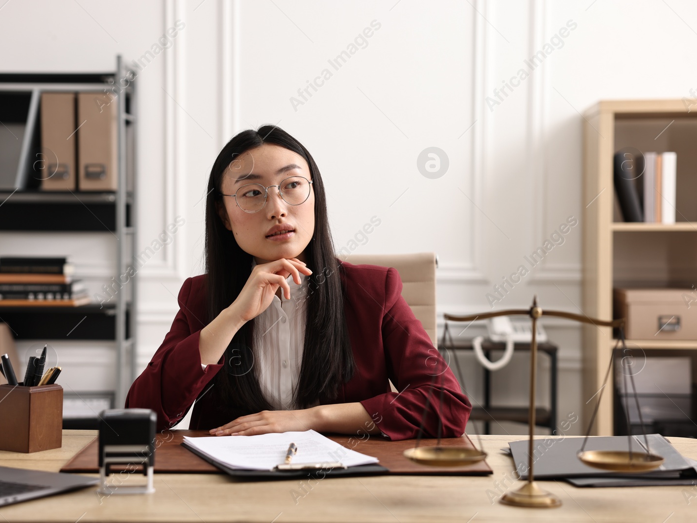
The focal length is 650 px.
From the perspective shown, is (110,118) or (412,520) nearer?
(412,520)

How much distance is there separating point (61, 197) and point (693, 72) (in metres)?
2.93

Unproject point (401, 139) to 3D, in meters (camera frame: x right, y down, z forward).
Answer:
(0.24, -0.56, 2.99)

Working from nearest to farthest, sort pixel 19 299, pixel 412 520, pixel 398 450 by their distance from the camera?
1. pixel 412 520
2. pixel 398 450
3. pixel 19 299

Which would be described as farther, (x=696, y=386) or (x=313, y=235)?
(x=696, y=386)

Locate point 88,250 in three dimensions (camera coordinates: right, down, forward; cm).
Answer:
(-124, -5, 306)

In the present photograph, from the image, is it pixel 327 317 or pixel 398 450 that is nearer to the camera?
pixel 398 450

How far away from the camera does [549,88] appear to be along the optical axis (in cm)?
297

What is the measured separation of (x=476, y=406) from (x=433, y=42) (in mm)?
1660

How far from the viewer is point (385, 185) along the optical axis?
9.83 feet

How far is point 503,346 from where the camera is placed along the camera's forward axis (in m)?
2.73

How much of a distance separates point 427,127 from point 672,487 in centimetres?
227

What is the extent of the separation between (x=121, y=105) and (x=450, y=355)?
5.99 ft

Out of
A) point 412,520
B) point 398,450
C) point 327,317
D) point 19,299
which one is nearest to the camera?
point 412,520

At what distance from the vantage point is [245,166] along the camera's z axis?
1409mm

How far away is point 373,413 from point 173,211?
208cm

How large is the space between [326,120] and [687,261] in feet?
5.72

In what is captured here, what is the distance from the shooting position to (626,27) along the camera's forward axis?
9.68 feet

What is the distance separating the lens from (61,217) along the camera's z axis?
303cm

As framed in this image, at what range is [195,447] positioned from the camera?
1.08 meters

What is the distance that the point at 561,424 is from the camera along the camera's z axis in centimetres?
299

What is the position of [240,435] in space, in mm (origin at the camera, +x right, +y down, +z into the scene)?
(-195, 312, 1165)

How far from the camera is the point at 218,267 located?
5.02ft
